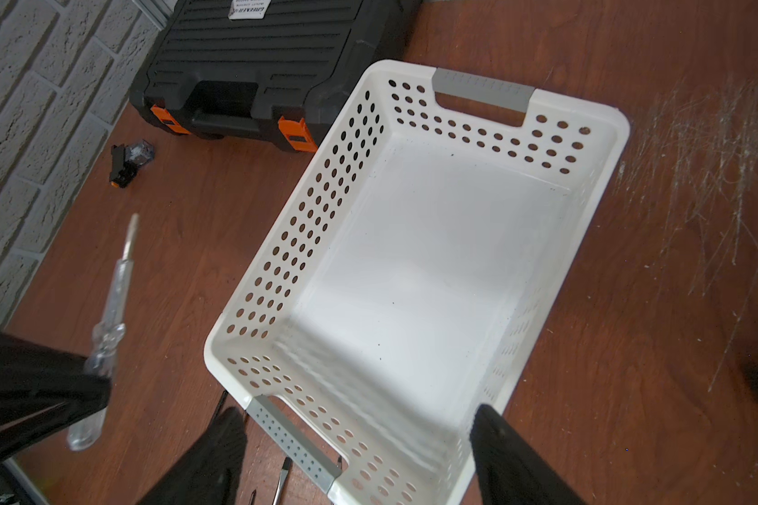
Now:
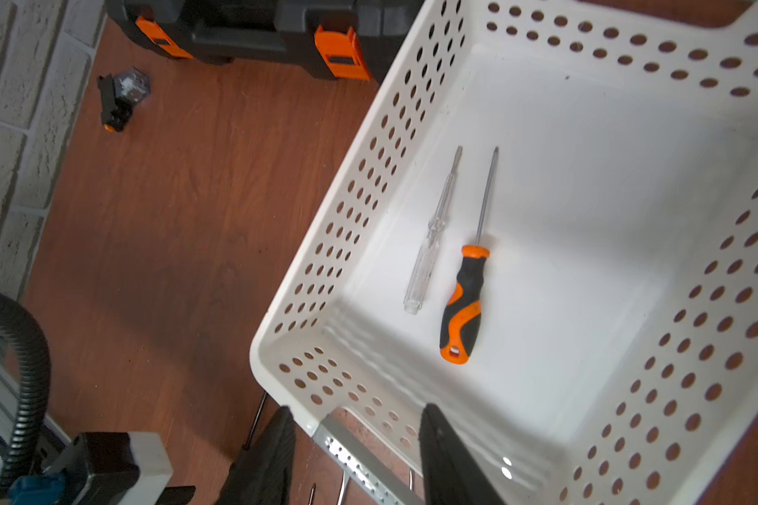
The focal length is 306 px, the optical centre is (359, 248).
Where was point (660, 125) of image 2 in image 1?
[510, 186]
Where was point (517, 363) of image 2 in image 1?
[422, 362]
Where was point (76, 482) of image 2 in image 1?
moved
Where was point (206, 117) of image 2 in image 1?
[197, 177]
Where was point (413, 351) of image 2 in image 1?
[343, 358]
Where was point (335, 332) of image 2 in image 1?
[285, 347]
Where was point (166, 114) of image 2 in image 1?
[164, 174]
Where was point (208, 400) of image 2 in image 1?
[167, 417]
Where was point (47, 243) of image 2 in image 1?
[40, 280]
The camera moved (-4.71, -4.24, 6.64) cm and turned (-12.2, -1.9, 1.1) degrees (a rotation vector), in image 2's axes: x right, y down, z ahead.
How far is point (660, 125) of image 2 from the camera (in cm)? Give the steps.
In image 1: (510, 186)
Lens distortion: small
Without the rotation = (510, 186) rotated by (12.2, 1.9, -1.1) degrees = (532, 109)
Disparity in x = 532 - 660 = -128 px
Pixels from centre = 532 - 359 = 173 px
Depth = (focal length · move right - pixels from centre · move ahead) / disparity = (306 · (-4.71) - 173 · 6.64) / (-128) = (-1441.26 - 1148.72) / (-128) = -2589.98 / (-128) = 20.2 cm
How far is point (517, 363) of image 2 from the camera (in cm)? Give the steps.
In image 1: (422, 362)
Lens distortion: small
Without the rotation = (422, 362) rotated by (12.2, 1.9, -1.1) degrees = (431, 292)
Disparity in x = 431 - 517 = -86 px
Pixels from centre = 431 - 359 = 72 px
Depth = (focal length · move right - pixels from centre · move ahead) / disparity = (306 · (-4.71) - 72 · 6.64) / (-86) = (-1441.26 - 478.08) / (-86) = -1919.34 / (-86) = 22.3 cm
